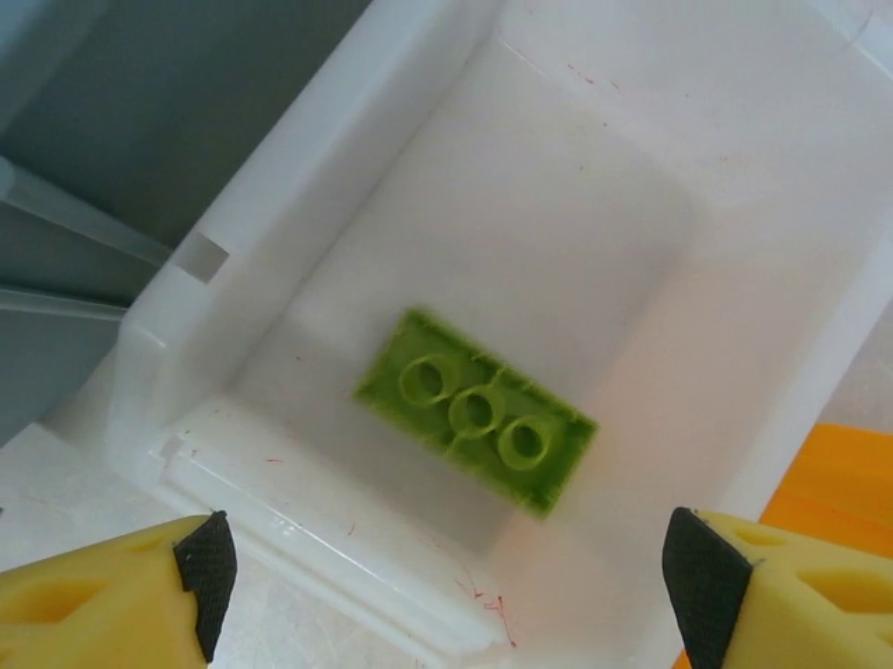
In 3D, how far are the fingertips from the small green brick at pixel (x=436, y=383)? (in cm)

6.9 centimetres

